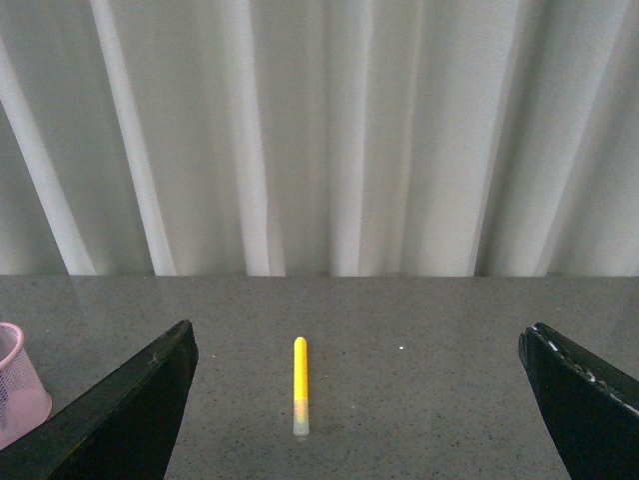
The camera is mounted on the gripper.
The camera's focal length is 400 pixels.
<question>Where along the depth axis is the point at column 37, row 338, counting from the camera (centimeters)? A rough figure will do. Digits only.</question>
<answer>53</answer>
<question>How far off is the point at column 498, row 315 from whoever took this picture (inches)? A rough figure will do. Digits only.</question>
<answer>22</answer>
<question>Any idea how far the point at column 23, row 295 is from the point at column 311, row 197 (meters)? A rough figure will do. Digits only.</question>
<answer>0.48</answer>
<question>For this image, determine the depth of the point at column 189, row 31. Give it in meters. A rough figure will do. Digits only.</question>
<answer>0.51</answer>
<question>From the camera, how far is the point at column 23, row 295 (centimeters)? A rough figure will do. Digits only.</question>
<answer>62</answer>
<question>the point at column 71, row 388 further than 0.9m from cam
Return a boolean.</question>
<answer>False</answer>
